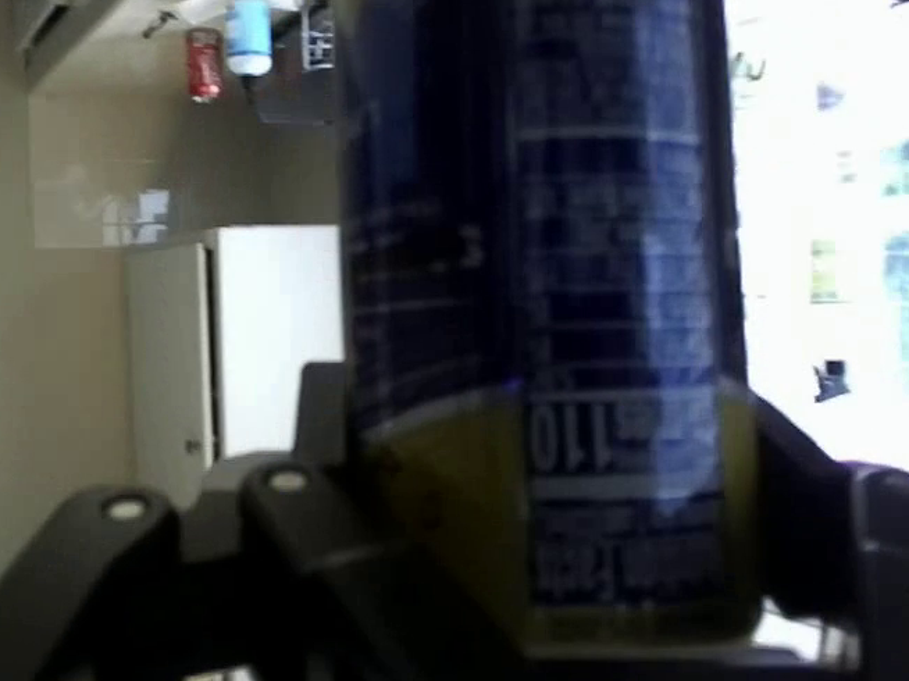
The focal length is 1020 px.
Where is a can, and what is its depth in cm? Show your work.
Position in the image: (549, 407)
Opposite edges: (343, 236), (734, 218)
Size in pixels = √((734 − 343)² + (236 − 218)²) = 391 px
Physical size ≈ 5.0 cm
Depth = focal length × physical size ÷ size in pixels = 1020 × 5.0 ÷ 391 = 13.0 cm
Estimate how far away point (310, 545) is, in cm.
10.6
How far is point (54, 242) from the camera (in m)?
2.520
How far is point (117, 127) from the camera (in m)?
2.590
